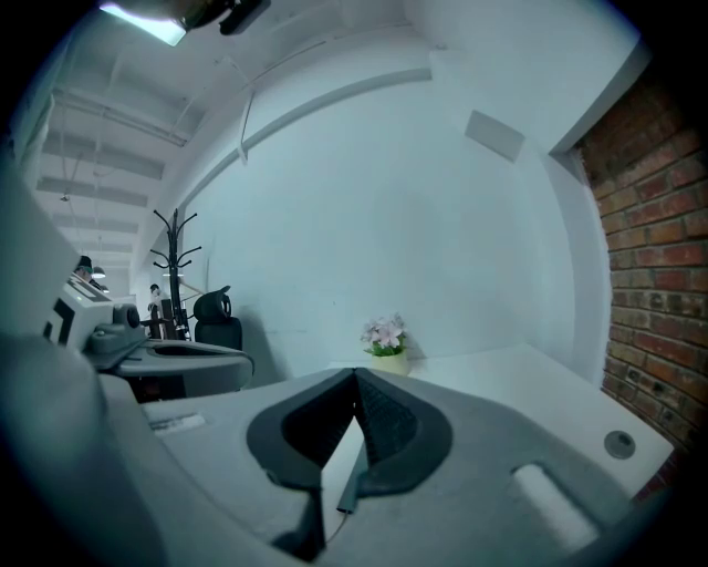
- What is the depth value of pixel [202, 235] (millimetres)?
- About 1098 mm.
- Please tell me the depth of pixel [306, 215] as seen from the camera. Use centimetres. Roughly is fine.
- I'd say 76 cm.
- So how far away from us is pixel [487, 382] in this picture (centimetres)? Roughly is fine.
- It's 35 cm away.
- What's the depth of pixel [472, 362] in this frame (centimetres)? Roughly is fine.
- Depth: 48 cm.
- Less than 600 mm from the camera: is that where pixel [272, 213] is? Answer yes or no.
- No
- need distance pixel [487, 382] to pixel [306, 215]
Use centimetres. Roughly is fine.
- 94 cm
